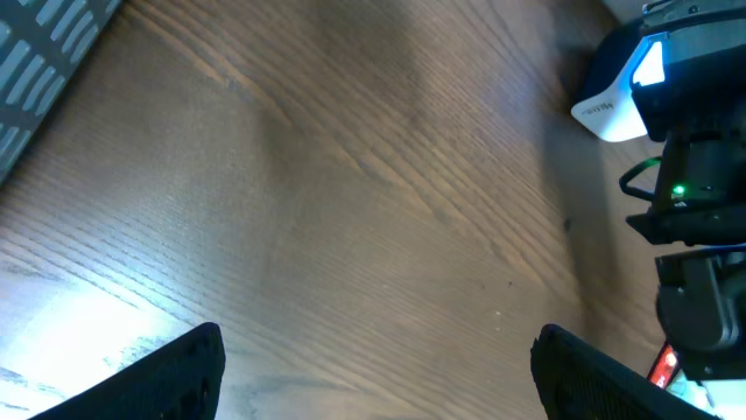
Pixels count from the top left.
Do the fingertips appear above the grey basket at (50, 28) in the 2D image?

No.

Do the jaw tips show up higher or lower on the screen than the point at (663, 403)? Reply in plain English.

The jaw tips are higher in the 2D image.

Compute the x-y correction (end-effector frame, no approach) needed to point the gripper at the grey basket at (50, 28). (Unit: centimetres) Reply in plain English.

Relative to where the gripper currently aims, the grey basket lies 16.6 cm left and 7.2 cm up.

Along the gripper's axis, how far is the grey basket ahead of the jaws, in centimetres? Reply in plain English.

The fingertips would draw even with the grey basket after a forward move of 14.1 cm.

